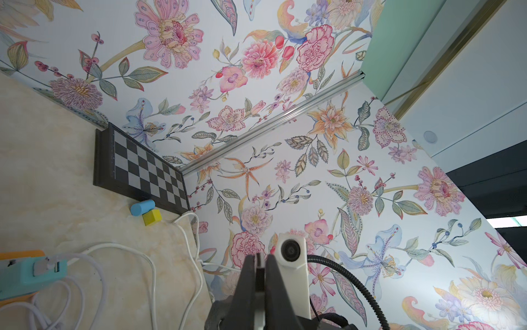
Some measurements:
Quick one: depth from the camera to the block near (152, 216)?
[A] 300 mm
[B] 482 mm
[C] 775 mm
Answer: B
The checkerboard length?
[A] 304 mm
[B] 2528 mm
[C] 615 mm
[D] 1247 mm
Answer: A
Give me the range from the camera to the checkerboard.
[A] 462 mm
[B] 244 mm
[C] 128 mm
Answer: A
